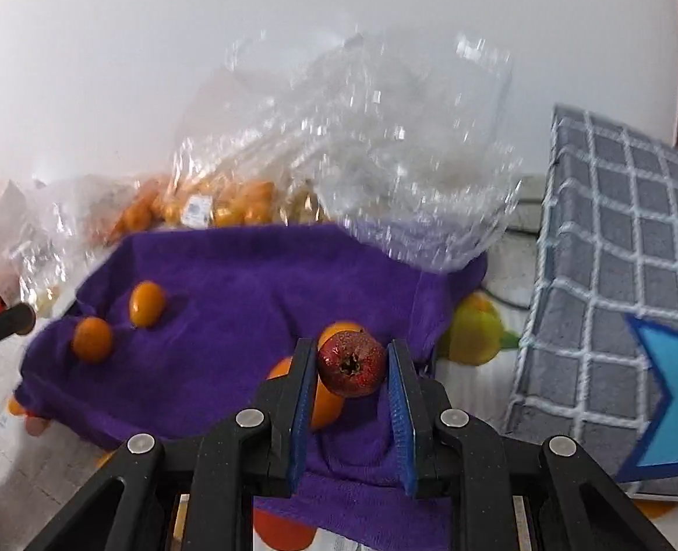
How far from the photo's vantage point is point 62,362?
0.248m

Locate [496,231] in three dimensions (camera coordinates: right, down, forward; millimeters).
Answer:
(107, -29, 226)

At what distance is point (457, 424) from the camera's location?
74mm

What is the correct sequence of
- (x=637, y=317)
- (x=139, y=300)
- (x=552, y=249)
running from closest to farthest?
(x=637, y=317)
(x=552, y=249)
(x=139, y=300)

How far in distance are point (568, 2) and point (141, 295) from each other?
1.780 feet

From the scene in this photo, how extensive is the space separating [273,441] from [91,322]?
26.9 cm

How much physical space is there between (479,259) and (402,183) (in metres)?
0.093

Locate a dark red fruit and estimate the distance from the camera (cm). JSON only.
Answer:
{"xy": [352, 362], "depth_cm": 11.9}

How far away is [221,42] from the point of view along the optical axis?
1.216 feet

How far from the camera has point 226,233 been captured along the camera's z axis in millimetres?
324

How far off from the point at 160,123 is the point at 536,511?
0.578 meters

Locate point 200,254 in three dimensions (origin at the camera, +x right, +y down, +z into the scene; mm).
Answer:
(-137, -19, 336)

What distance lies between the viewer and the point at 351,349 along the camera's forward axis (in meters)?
0.119

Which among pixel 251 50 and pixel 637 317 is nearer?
pixel 637 317

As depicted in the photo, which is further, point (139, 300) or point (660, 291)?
point (139, 300)

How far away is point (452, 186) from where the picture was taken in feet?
0.852

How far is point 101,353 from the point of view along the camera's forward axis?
0.250 metres

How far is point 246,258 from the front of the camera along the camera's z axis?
1.061ft
